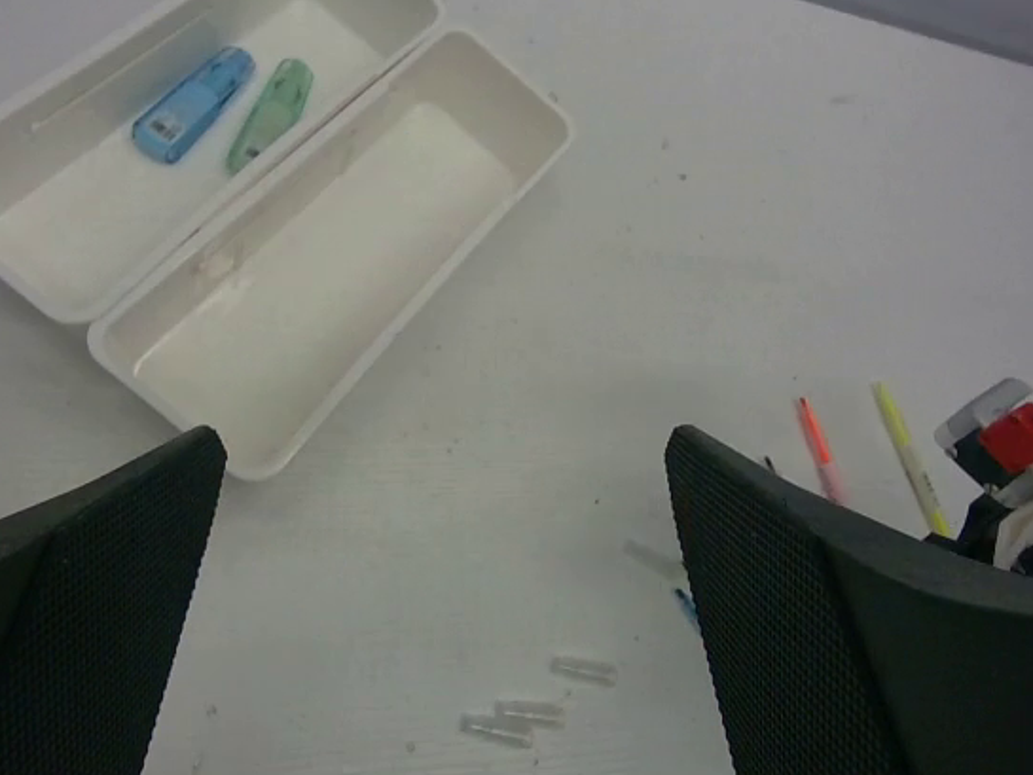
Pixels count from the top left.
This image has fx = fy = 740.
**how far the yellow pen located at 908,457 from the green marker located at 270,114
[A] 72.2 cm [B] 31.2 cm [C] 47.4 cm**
C

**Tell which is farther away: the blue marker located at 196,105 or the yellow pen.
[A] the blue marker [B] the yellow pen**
B

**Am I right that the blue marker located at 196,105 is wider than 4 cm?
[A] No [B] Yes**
A

